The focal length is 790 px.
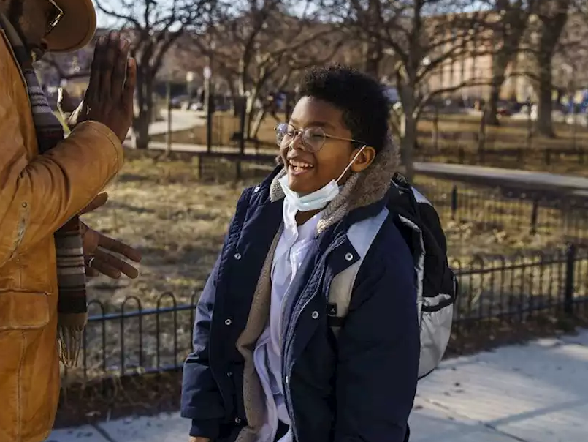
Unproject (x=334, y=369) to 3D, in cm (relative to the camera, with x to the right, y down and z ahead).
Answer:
(11, 39, 209)

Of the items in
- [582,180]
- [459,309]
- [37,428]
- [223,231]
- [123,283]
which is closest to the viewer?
[37,428]

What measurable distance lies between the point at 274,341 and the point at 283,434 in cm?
27

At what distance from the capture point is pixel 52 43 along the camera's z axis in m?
2.01

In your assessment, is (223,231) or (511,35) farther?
(511,35)

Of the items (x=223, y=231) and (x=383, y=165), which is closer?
(x=383, y=165)

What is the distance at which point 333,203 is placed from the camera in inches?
85.9

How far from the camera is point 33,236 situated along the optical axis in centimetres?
157

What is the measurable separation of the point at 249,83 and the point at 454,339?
2161 cm

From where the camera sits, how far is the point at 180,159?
19.5 meters

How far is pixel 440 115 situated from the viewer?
4465cm

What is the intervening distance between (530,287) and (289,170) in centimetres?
449

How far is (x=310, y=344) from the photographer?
6.73 ft

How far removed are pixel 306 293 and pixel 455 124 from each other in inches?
1433

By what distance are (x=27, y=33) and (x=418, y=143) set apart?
24415mm

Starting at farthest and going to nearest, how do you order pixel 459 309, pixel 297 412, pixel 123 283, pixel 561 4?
pixel 561 4 > pixel 123 283 > pixel 459 309 > pixel 297 412

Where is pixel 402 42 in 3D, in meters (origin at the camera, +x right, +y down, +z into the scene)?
(1.73, -2.85, 12.56)

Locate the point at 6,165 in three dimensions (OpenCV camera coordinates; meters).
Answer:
(-0.55, -0.11, 1.50)

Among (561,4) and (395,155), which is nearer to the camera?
(395,155)

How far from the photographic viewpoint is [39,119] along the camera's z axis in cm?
170

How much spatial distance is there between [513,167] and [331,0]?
1037cm

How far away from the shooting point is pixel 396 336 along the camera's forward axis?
1995 millimetres

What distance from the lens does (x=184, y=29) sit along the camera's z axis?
20.4m
